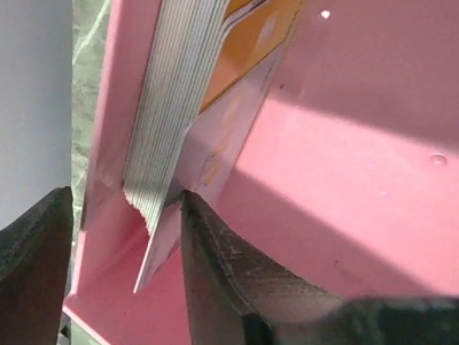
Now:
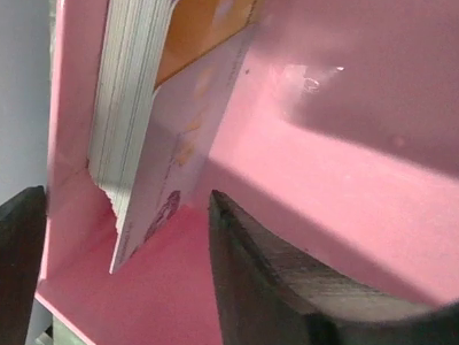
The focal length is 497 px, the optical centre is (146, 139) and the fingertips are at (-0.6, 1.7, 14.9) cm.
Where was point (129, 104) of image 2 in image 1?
[168, 132]
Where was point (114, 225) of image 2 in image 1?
[142, 243]
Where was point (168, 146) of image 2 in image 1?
[197, 167]
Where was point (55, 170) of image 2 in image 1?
[94, 190]
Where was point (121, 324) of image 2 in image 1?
[142, 332]
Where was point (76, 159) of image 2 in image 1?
[113, 179]
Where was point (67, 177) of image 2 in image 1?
[104, 197]
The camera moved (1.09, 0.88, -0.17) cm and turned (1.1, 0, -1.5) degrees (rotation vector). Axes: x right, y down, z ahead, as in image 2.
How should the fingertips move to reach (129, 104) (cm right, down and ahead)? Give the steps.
Match in image 1: (168, 132)
Lens distortion: small
Without the rotation = (168, 132) rotated by (-1.1, 0, 1.5) degrees = (168, 142)
Shift in x = 168 - 129 = 39 px
Pixels from centre = 168 - 146 = 22 px
Depth = (focal length · move right - pixels from centre · move ahead) / shift = (497 · 1.09 - 22 · (-0.17)) / 39 = (541.73 - (-3.74)) / 39 = 545.47 / 39 = 14.0 cm
Right of the camera = (x - centre x) · depth / focal length = (129 - 146) · 14.0 / 497 = -0.5 cm
Down from the camera = (y - centre y) · depth / focal length = (104 - 139) · 14.0 / 497 = -1.0 cm
From the fingertips = (right, down, depth) - fingertips = (-0.5, -1.0, 14.0) - (-0.6, 1.7, 14.9) = (0.1, -2.7, -0.9) cm
Between the fingers? no
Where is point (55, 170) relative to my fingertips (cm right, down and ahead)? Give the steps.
Match in image 1: (94, 190)
Lens distortion: small
Without the rotation = (94, 190) rotated by (-1.1, 0, 1.5) degrees = (92, 198)
Shift in x = 92 - 55 = 37 px
Pixels from centre = 92 - 146 = -54 px
Depth = (focal length · move right - pixels from centre · move ahead) / shift = (497 · 1.09 - (-54) · (-0.17)) / 37 = (541.73 - 9.18) / 37 = 532.55 / 37 = 14.4 cm
Right of the camera = (x - centre x) · depth / focal length = (55 - 146) · 14.4 / 497 = -2.6 cm
Down from the camera = (y - centre y) · depth / focal length = (170 - 139) · 14.4 / 497 = 0.9 cm
From the fingertips = (right, down, depth) - fingertips = (-2.6, 0.9, 14.4) - (-0.6, 1.7, 14.9) = (-2.0, -0.8, -0.5) cm
Between the fingers? maybe
